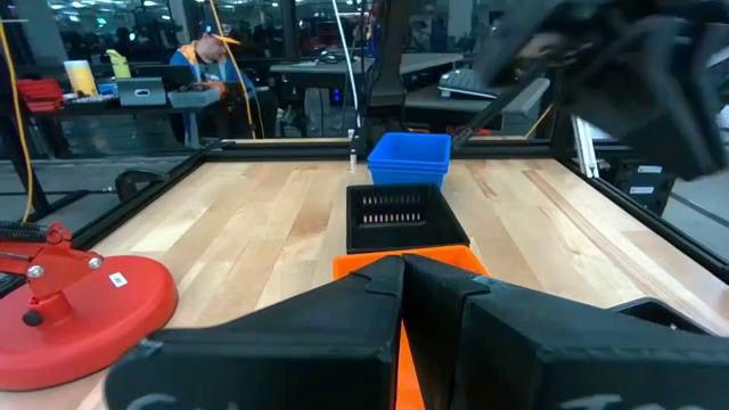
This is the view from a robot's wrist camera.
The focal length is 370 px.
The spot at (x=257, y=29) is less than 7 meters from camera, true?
yes
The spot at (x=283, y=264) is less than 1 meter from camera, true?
yes
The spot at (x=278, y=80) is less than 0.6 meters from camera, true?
no
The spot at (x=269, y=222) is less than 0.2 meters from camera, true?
no
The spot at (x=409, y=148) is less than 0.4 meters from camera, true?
no
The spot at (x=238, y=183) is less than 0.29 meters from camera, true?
no
